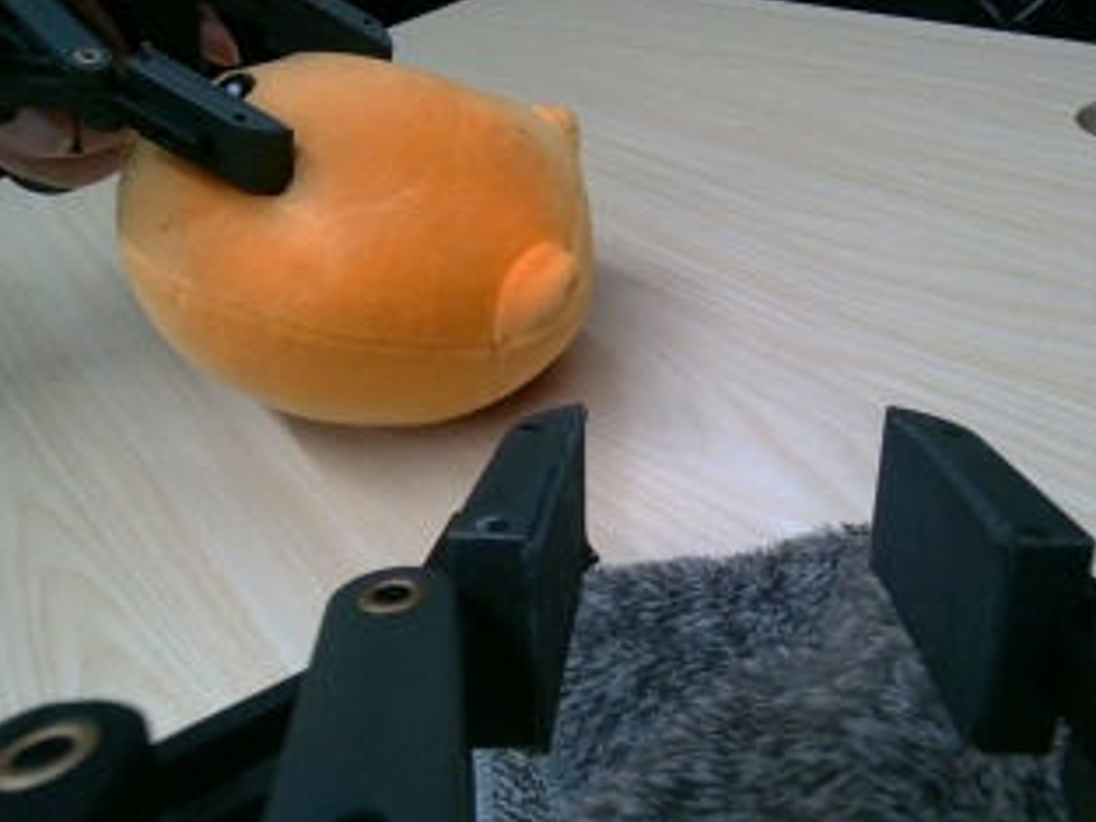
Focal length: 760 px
For a robot that picked up the grey cloth @ (754, 715), which way would it carry it to reach the plush, left or right in the frame?
Answer: left
The direction from the plush to the grey cloth @ (754, 715) in the image: down or up?
Answer: down
From where the camera sits, is the plush closer or farther than the grey cloth @ (754, 715)?
Answer: farther
